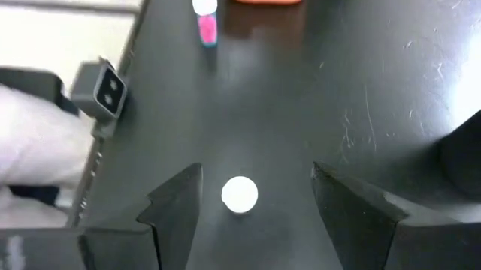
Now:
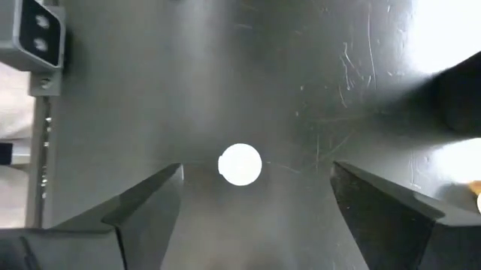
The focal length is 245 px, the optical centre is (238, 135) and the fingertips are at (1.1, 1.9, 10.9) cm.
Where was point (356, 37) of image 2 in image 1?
[356, 105]
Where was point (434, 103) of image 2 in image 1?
[437, 164]
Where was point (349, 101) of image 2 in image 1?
[349, 156]
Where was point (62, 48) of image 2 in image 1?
[121, 103]
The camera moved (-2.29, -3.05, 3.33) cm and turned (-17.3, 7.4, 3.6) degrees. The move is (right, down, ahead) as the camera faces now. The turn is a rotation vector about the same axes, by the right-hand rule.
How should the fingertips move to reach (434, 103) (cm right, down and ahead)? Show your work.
In image 1: (437, 164)
Lens distortion: small
Corrected for the turn = (437, 164) rotated by (17.3, -7.4, -3.6) degrees = (391, 79)
Disparity in x = 391 - 434 = -43 px
Pixels from centre = 391 - 238 = 153 px
Depth = (focal length × move right - pixels from centre × move ahead) / disparity = (245 × (-2.29) - 153 × 3.33) / (-43) = (-561.05 - 509.49) / (-43) = -1070.54 / (-43) = 24.9 cm
Right of the camera ≈ 20.3 cm
Down from the camera ≈ -3.2 cm
Offset = (right, down, depth) - fingertips = (20.3, -3.2, 24.9) - (1.1, 1.9, 10.9) = (19.2, -5.1, 14.0) cm
Would closing now pinch that exact spot? no
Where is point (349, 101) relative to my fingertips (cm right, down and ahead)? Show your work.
In image 1: (349, 156)
Lens distortion: small
Corrected for the turn = (349, 156) rotated by (17.3, -7.4, -3.6) degrees = (313, 76)
Disparity in x = 313 - 349 = -36 px
Pixels from centre = 313 - 238 = 75 px
Depth = (focal length × move right - pixels from centre × move ahead) / disparity = (245 × (-2.29) - 75 × 3.33) / (-36) = (-561.05 - 249.75) / (-36) = -810.8 / (-36) = 22.5 cm
Right of the camera ≈ 10.4 cm
Down from the camera ≈ -3.1 cm
Offset = (right, down, depth) - fingertips = (10.4, -3.1, 22.5) - (1.1, 1.9, 10.9) = (9.3, -5.0, 11.6) cm
Would closing now pinch that exact spot? no
